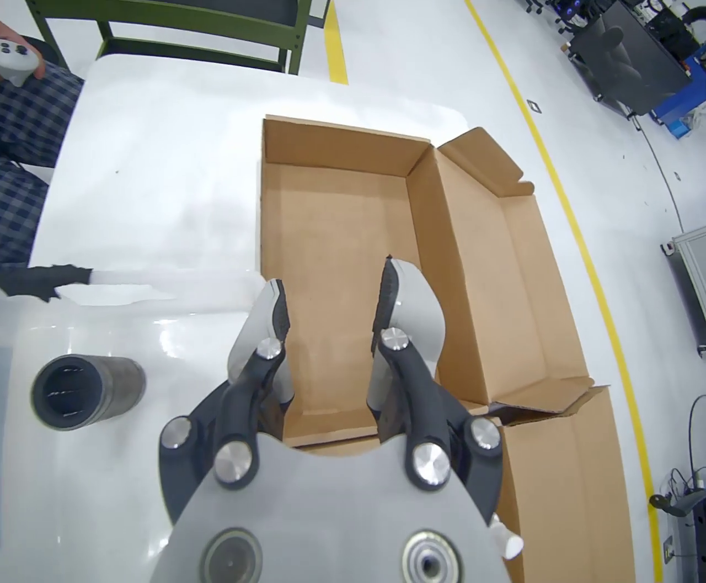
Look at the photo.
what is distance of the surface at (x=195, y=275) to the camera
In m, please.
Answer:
~0.191 m
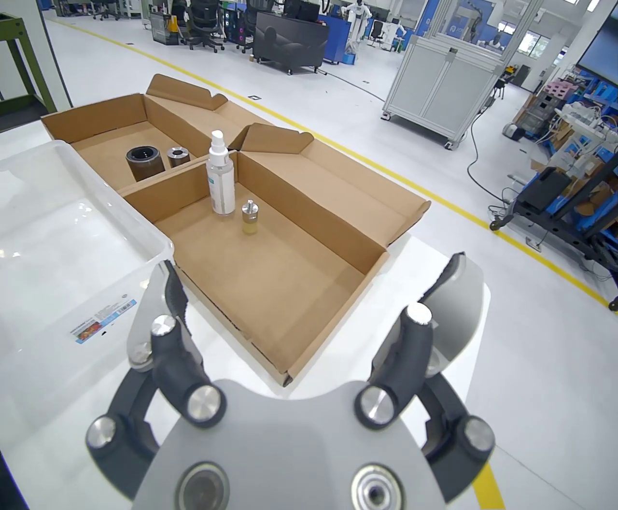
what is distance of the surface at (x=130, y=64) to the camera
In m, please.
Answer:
~2.581 m
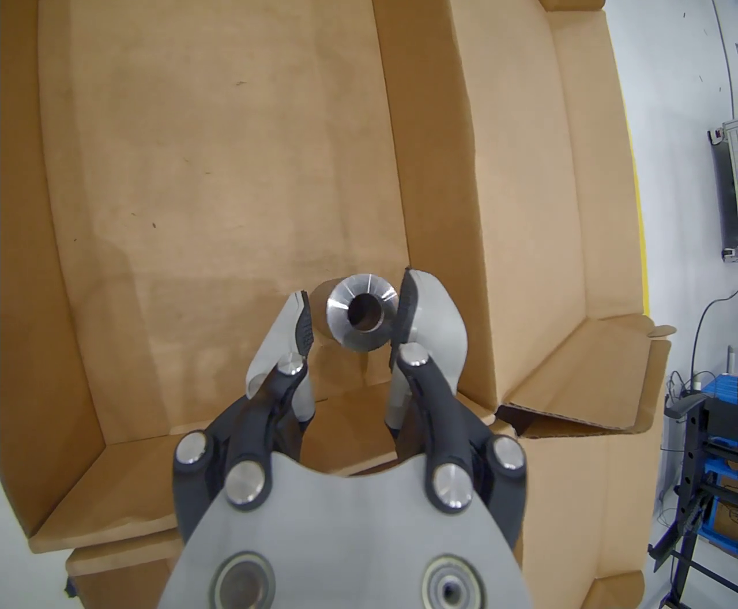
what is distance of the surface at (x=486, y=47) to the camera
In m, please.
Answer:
~0.140 m
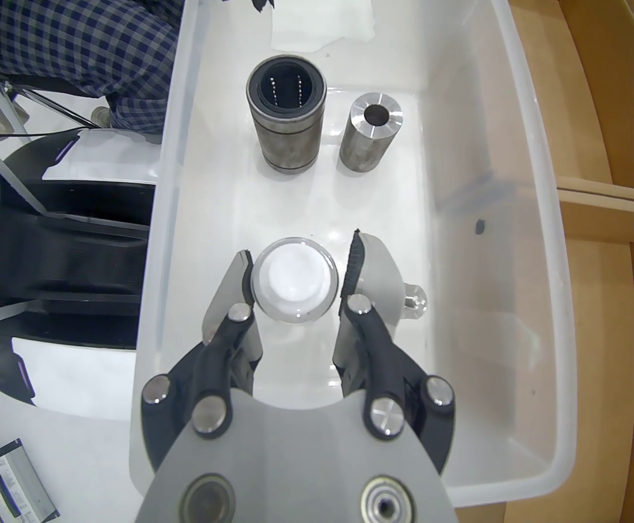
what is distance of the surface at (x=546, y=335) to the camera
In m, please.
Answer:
~0.105 m
